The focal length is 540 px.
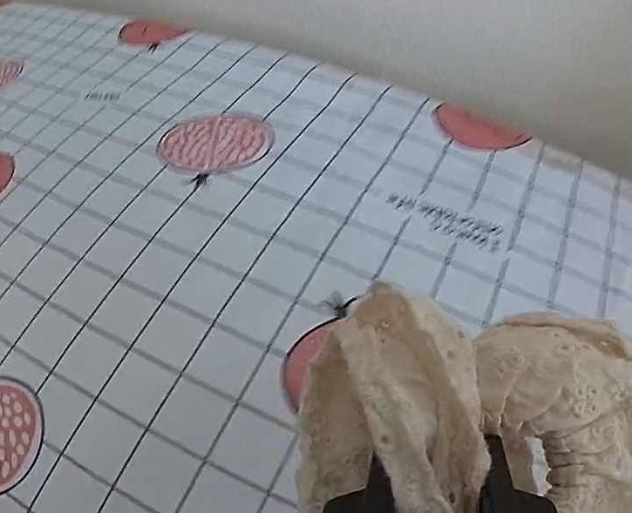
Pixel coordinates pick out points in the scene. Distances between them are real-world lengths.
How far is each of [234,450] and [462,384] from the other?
0.450 feet

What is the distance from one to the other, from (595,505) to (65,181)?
0.321m

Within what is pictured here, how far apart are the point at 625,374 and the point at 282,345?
0.158 m

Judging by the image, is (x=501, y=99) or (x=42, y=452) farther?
(x=501, y=99)

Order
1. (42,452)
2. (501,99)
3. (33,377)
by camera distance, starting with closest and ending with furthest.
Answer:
(42,452)
(33,377)
(501,99)

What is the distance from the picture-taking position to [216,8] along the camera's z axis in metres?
0.485

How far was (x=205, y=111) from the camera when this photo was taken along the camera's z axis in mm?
352

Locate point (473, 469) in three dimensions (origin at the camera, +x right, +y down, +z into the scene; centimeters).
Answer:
(2.8, 3.9, 8.8)

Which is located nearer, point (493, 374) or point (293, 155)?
point (493, 374)

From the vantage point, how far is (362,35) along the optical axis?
1.433ft

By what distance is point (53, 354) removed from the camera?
233 millimetres

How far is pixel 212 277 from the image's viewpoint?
0.865ft

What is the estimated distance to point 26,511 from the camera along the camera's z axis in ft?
0.604

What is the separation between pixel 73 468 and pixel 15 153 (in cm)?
23.0

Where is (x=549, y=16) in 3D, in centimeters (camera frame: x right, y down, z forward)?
(16.5, -18.7, 34.8)

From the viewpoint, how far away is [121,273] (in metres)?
0.264

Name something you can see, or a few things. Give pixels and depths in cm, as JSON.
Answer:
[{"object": "pomegranate-print tablecloth", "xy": [86, 258], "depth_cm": 26.9}]

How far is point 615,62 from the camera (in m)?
0.343
